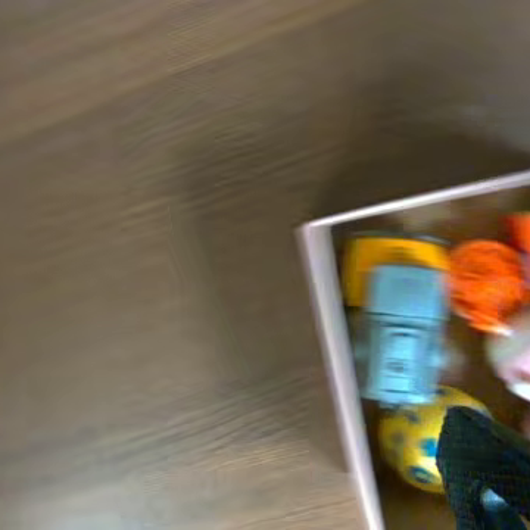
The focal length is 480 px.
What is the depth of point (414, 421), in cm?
29.6
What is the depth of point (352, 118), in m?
0.33
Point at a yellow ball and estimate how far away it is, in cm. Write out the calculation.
Position in the image: (410, 427)
Edges: (400, 474), (452, 388)
Span in pixels = sqrt((452 - 400)^2 + (474 - 388)^2) = 100 px
Actual span: about 6.4 cm
Depth = focal length * actual span / span in pixels = 480 * 6.4 / 100 = 30.7 cm
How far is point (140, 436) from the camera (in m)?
0.37
